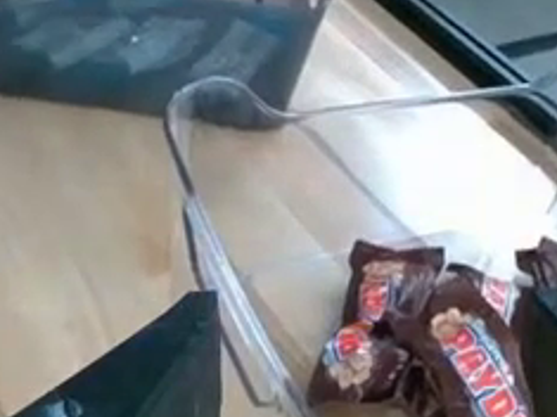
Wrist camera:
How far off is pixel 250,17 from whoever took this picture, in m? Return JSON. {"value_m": 0.393}
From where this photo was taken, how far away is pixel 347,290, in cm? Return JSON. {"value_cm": 34.5}
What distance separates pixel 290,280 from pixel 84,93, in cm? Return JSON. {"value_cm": 15.5}
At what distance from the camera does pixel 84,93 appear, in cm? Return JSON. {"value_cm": 41.6}
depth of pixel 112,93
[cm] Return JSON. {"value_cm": 41.8}
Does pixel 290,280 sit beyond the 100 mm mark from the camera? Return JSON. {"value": true}
